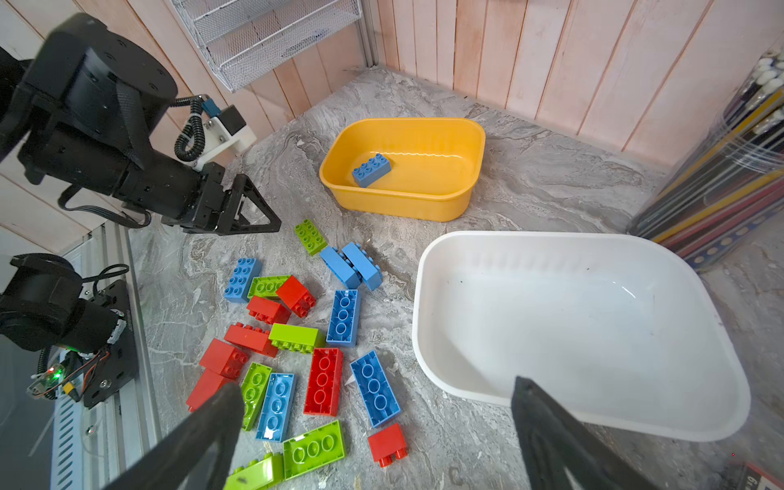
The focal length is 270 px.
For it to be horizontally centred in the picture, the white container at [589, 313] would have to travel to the left.
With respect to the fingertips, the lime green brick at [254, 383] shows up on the left side of the frame.
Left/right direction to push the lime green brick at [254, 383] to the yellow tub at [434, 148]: right.
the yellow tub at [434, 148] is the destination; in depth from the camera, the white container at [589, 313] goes farther
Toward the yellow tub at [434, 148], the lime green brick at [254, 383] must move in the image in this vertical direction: up.
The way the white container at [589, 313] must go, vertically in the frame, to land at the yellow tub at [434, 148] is up.
